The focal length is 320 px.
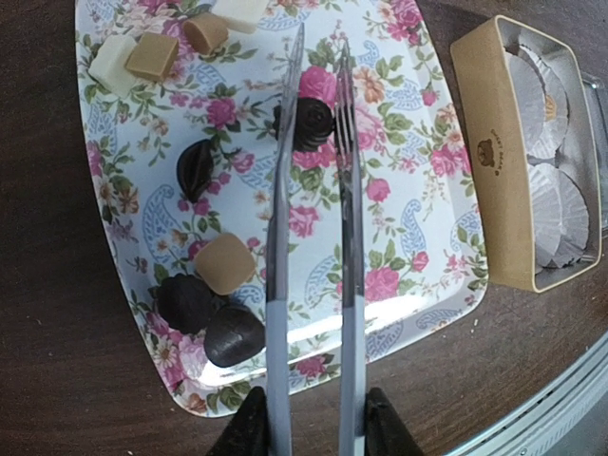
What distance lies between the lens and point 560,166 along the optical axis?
0.751 ft

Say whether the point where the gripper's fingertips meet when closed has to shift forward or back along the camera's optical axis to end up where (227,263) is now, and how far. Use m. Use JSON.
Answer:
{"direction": "forward", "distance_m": 0.061}

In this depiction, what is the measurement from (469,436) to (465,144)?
0.833 ft

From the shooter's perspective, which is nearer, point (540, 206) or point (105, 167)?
point (105, 167)

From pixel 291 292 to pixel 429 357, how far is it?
117mm

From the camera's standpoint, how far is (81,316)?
0.14 meters

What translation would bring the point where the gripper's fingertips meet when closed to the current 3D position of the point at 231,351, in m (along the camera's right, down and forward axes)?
(-0.041, 0.003, 0.052)

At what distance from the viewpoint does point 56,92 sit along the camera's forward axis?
0.433 feet

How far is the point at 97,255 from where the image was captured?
0.481ft

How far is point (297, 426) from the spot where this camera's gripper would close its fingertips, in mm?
116

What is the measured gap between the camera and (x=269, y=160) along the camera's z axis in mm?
166

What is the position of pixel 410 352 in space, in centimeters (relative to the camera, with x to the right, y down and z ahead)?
(6.7, 8.0, 20.3)

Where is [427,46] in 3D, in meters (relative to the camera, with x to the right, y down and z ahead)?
(0.076, -0.126, 0.177)

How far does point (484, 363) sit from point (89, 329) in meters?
0.28

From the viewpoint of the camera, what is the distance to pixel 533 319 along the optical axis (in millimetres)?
242

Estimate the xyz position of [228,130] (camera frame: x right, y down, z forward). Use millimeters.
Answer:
(-45, -56, 159)

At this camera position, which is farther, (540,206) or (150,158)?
(540,206)

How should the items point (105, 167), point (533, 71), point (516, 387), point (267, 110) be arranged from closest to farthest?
1. point (105, 167)
2. point (267, 110)
3. point (533, 71)
4. point (516, 387)

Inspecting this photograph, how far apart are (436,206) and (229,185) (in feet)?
0.42

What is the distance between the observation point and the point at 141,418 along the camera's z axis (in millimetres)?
156

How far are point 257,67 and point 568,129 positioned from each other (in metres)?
0.27

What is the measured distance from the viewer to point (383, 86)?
18.2 centimetres

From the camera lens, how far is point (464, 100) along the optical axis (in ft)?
0.66

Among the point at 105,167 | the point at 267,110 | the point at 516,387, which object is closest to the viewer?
the point at 105,167

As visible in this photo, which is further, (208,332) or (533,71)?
(533,71)

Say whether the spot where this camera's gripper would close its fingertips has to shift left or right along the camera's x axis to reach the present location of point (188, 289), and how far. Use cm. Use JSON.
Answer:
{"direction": "left", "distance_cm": 5.9}

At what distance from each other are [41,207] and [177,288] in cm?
9.8
